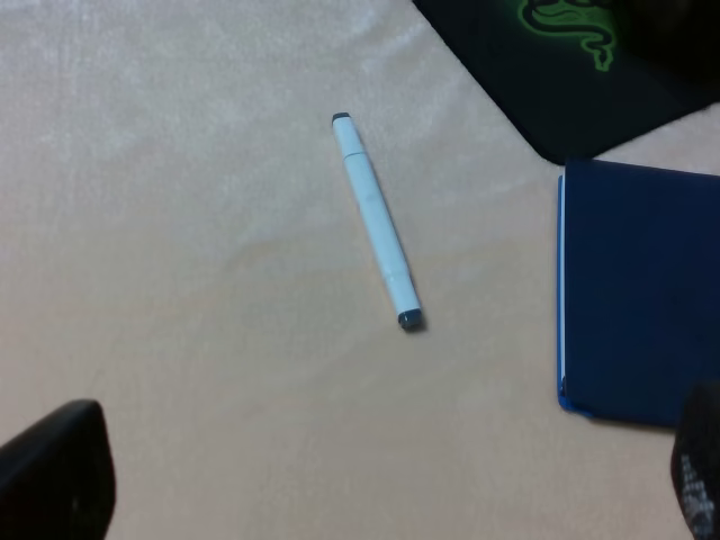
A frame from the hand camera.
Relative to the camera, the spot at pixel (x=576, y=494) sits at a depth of 34 centimeters.
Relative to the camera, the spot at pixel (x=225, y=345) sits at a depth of 37 centimeters.
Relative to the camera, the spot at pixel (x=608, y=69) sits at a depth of 49 centimeters.
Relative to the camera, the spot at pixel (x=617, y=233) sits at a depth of 40 centimeters.
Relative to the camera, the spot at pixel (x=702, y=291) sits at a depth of 38 centimeters.
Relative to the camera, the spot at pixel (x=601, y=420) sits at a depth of 36 centimeters.
